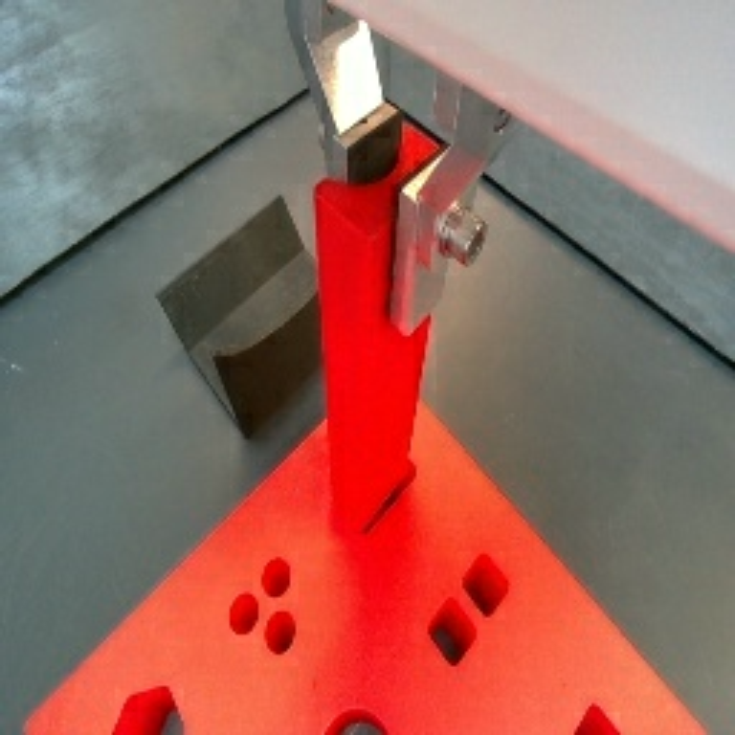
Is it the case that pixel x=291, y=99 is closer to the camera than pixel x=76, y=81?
no
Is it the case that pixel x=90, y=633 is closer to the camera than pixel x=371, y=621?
no
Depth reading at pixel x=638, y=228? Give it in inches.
14.0 inches
